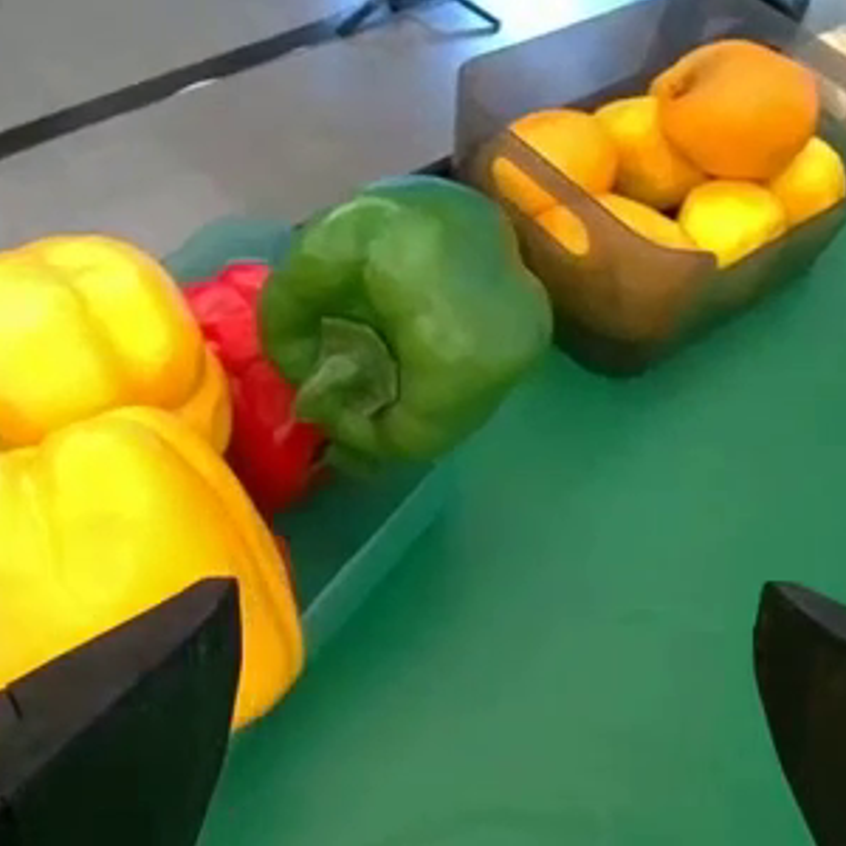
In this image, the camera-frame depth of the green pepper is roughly 9 in.
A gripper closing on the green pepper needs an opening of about 3 in.
